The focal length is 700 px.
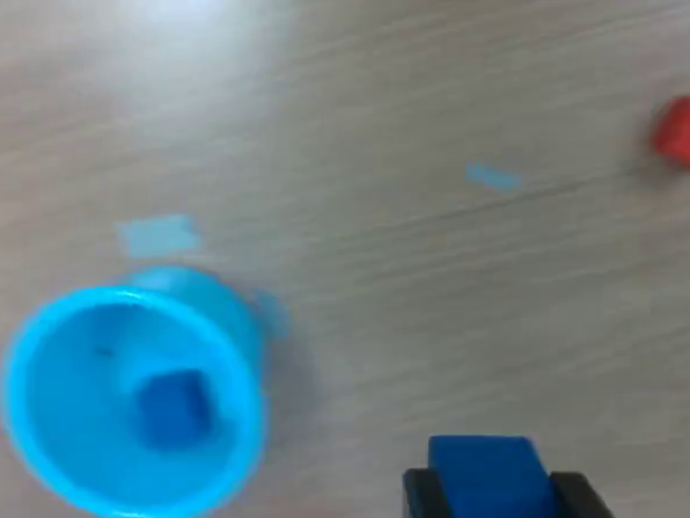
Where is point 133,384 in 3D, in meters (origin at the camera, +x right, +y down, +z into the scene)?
(-0.102, 0.061, 0.345)

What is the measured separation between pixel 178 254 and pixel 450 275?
5.13 inches

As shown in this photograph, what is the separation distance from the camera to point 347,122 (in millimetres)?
323

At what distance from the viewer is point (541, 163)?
1.065 ft

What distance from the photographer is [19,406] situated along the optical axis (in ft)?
0.905

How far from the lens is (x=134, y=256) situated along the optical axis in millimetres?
340

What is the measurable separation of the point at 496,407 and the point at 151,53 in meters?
0.233

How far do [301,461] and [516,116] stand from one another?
0.655 feet

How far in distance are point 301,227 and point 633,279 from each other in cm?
15.9

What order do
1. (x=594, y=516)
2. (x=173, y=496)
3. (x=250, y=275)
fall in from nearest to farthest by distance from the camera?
1. (x=594, y=516)
2. (x=173, y=496)
3. (x=250, y=275)

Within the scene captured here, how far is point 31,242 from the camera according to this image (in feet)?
1.116

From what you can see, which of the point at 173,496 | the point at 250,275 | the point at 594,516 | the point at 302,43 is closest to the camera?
the point at 594,516

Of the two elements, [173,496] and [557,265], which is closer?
[173,496]

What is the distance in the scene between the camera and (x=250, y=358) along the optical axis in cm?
28.6

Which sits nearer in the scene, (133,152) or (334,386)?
(133,152)

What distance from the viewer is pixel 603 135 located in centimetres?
32.1

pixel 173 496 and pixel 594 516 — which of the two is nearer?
pixel 594 516

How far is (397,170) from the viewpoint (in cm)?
32.7

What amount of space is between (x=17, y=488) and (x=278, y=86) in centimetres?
24.5

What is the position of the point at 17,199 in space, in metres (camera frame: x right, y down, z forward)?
(-0.152, -0.027, 0.336)

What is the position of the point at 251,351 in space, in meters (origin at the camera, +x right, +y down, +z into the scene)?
(-0.039, 0.039, 0.297)

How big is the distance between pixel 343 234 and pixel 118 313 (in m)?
0.111

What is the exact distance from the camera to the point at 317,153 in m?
0.327
